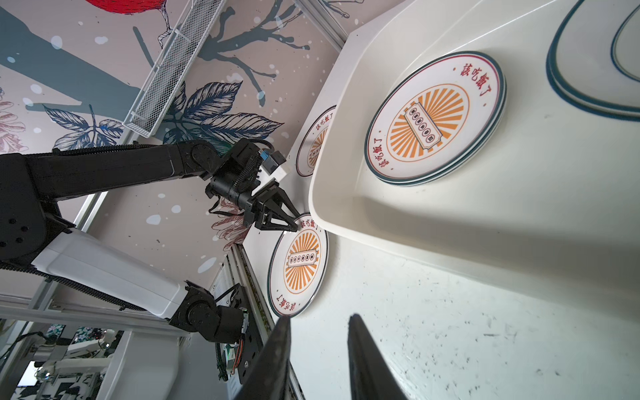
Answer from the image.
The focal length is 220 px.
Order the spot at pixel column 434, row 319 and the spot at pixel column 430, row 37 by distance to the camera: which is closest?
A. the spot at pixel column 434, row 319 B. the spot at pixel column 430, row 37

A

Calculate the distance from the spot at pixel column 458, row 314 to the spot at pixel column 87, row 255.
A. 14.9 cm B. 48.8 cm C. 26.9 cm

B

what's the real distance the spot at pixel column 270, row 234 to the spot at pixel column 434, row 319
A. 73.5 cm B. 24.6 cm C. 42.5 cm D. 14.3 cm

C

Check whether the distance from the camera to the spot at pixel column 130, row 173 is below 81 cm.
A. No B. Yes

B

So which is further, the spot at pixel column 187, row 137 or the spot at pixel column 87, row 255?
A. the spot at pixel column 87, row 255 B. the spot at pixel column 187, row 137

B

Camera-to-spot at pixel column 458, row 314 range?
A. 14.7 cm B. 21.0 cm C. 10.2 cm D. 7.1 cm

B

